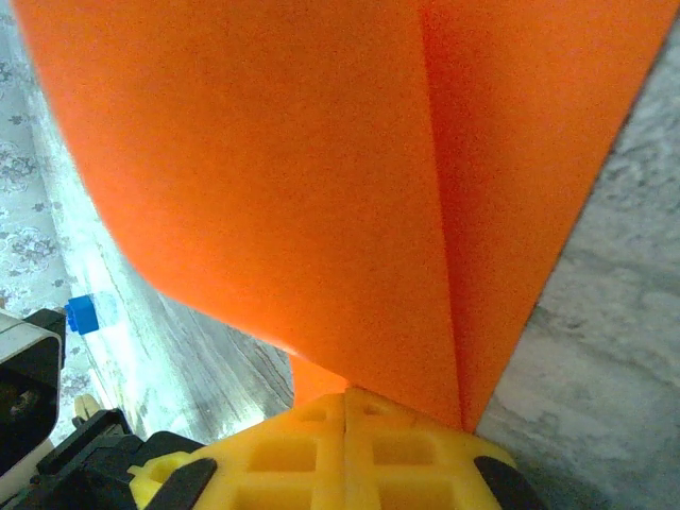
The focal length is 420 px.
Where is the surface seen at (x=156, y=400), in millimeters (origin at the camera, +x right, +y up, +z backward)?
(-130, -102, -290)

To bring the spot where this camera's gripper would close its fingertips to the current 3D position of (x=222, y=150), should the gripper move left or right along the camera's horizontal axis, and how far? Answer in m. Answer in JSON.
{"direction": "left", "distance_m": 0.028}

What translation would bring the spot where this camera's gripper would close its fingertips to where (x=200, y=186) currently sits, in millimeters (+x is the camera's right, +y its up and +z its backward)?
(-36, 53, -10)

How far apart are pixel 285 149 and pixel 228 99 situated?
0.019m

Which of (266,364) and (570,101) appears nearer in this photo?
(570,101)

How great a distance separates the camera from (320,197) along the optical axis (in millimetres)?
79

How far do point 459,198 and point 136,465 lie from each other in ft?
0.499

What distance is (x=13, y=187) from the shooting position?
1.797 ft

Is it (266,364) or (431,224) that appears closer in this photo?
(431,224)

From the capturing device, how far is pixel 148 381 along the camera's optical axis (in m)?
0.299

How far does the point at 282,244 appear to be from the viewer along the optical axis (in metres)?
0.090

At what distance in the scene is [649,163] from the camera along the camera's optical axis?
4.3 cm

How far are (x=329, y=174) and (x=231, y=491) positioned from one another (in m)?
0.053

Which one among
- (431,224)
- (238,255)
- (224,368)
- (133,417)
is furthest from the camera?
(133,417)

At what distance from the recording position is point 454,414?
0.237 ft

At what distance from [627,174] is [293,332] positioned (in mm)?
71

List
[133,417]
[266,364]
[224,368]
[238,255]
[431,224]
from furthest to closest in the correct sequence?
[133,417] → [224,368] → [266,364] → [238,255] → [431,224]

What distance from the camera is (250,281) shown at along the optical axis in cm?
10.1

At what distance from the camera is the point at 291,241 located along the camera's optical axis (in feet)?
0.287

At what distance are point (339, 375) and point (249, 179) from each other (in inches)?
1.87

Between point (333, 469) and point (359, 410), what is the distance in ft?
0.063

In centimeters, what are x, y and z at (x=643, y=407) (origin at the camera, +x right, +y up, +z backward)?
(3.6, -1.8, -4.9)

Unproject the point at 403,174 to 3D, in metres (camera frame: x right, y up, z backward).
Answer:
(0.010, 0.013, -0.066)

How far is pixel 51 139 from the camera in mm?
402

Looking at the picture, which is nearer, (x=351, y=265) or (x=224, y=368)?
(x=351, y=265)

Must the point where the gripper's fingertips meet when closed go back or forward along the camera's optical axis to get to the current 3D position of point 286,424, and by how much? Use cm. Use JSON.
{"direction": "back", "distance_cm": 1.8}

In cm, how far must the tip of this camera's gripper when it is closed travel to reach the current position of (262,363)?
4.7
